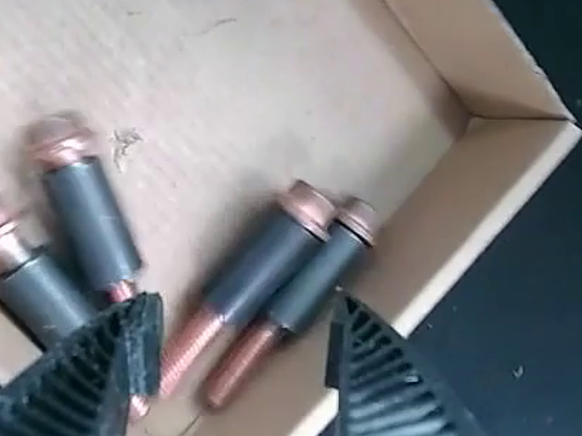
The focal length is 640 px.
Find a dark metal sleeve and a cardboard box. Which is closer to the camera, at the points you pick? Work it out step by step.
Dark metal sleeve: pixel (80, 190), depth ≈ 17.5 cm
Cardboard box: pixel (279, 26), depth ≈ 19.9 cm
Compare the depths: 17.5 < 19.9
Closer: dark metal sleeve
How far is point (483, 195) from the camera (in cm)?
19.0
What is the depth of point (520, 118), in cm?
20.0
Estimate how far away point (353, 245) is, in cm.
19.4
